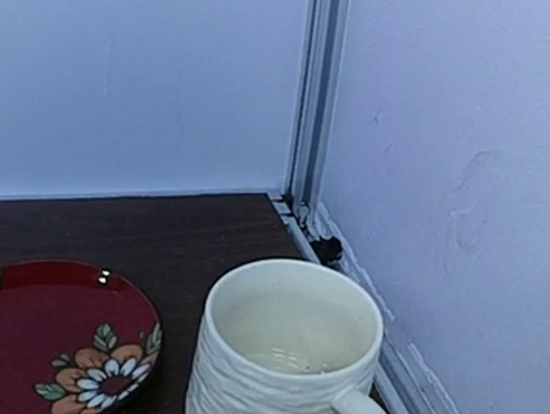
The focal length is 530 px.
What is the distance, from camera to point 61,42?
0.45 m

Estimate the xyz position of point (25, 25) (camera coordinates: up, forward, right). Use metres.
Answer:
(0.167, 0.427, -0.227)

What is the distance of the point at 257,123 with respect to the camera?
54.5 centimetres

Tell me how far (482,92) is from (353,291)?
0.15 meters

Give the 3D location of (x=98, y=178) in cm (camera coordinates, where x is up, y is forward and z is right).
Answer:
(2.9, 52.0, -18.1)

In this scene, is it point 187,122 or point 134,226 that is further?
point 187,122

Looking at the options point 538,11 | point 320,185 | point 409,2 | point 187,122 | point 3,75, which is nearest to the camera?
point 538,11

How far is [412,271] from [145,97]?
0.971ft

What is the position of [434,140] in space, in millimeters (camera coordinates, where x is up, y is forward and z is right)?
(48, 377, 118)

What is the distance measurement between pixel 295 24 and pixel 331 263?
241mm

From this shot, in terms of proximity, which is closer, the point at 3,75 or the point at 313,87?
the point at 3,75

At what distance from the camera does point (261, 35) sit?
50.2 cm

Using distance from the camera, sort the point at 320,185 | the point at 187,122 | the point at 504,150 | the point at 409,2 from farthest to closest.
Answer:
the point at 320,185, the point at 187,122, the point at 409,2, the point at 504,150

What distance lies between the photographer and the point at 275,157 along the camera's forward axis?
0.57 meters

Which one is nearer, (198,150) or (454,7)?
(454,7)

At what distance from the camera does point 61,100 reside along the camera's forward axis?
470 mm

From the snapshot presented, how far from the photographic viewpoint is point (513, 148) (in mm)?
297

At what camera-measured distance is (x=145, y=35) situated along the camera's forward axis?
0.47 metres

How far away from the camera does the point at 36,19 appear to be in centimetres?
42.8

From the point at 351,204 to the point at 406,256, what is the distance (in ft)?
0.34

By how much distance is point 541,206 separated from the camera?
27.5cm

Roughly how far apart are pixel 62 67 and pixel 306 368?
346 mm

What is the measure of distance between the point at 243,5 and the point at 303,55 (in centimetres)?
8.2
